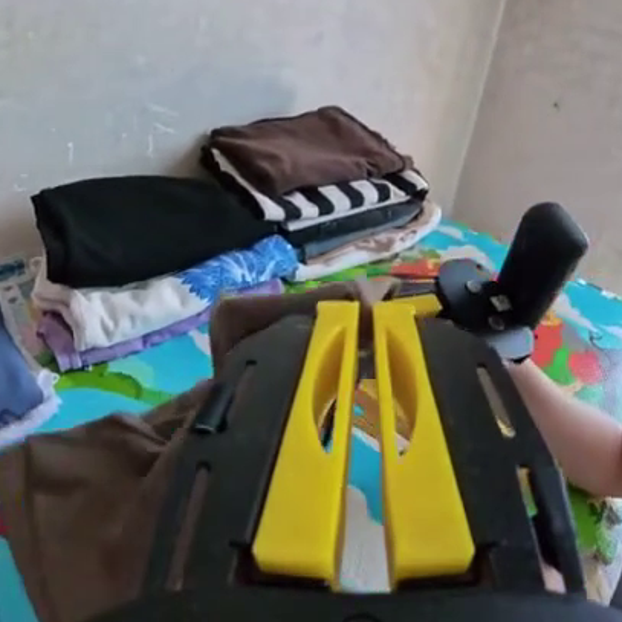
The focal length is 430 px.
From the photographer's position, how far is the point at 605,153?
4.401 ft

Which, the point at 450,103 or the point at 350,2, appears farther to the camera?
the point at 450,103

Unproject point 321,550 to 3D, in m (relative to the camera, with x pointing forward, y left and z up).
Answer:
(0.063, -0.001, -0.038)

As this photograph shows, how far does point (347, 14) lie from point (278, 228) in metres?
0.666

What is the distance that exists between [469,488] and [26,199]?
81.3 centimetres

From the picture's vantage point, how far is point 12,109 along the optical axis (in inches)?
22.01

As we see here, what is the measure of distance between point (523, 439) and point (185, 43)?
0.875 meters

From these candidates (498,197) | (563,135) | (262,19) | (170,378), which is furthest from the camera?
(498,197)

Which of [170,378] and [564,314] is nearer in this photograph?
[170,378]

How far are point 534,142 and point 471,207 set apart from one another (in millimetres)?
409

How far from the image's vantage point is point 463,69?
142.0cm

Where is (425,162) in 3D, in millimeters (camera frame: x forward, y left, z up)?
(1550, -430, 570)

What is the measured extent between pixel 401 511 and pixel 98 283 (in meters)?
0.535

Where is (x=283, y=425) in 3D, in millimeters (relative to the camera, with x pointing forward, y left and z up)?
(84, 6, -23)

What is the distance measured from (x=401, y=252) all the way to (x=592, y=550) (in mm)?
676

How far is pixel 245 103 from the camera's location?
34.63 inches

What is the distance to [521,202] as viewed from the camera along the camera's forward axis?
1656 mm

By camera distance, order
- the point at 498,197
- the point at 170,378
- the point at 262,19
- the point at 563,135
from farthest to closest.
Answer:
the point at 498,197
the point at 563,135
the point at 262,19
the point at 170,378

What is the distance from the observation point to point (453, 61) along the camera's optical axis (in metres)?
1.341

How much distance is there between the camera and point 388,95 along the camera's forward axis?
120.0 cm

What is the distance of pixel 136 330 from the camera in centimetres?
53.0

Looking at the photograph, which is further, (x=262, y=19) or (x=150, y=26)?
(x=262, y=19)

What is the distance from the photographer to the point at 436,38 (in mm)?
1215
